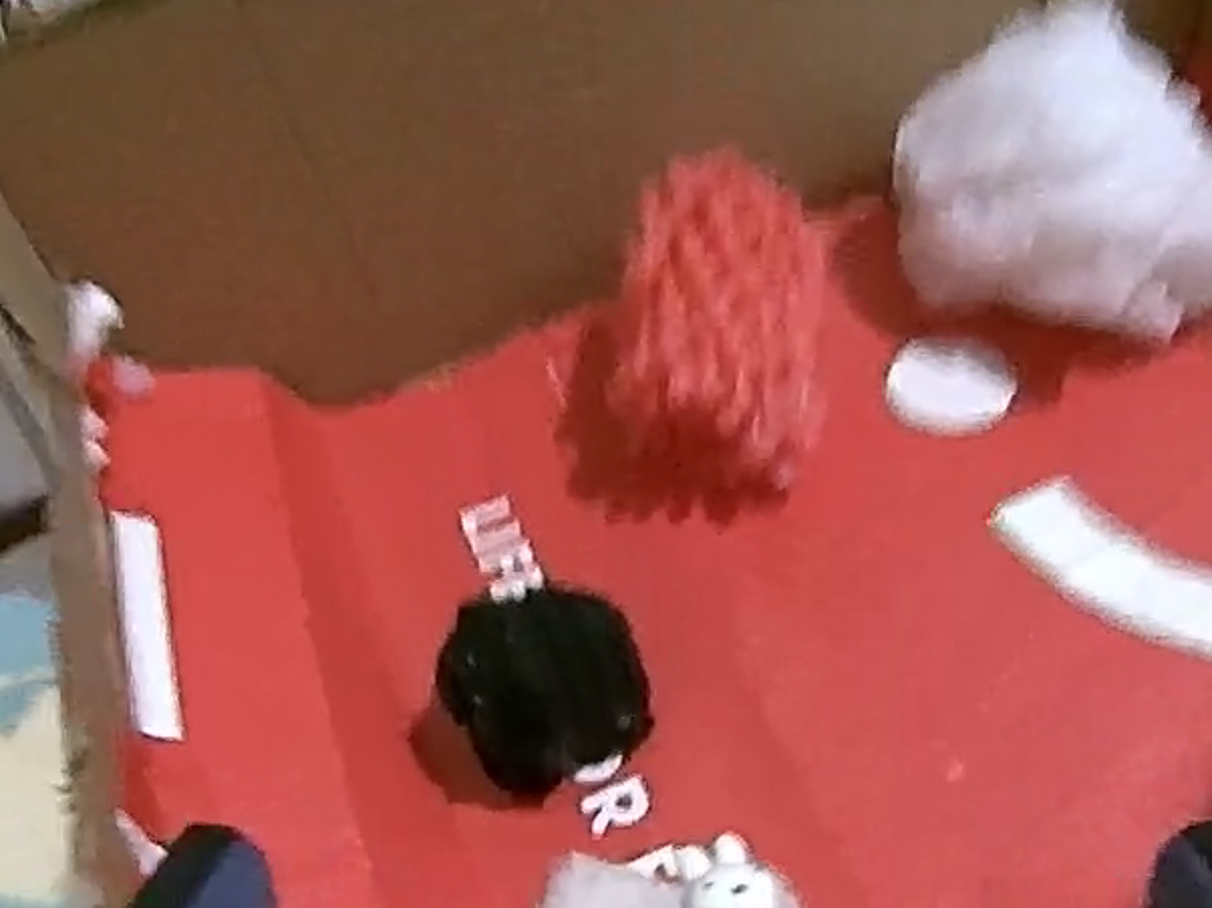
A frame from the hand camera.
> Across the image, toward the open cardboard box at pixel (506, 55), which way does the white fluff ball need to go? Left or right?
Left
> The black scrunchie stays where it is. Does the white fluff ball need to move up or down in the image to get there?
Down
> Going by the image alone, is the black scrunchie on the right or the left of the white fluff ball?
Left
> Is the measured width of the black scrunchie above 0.94 in?
Yes
> Relative to the white fluff ball, is the open cardboard box at pixel (506, 55) up or down in the image?
Up
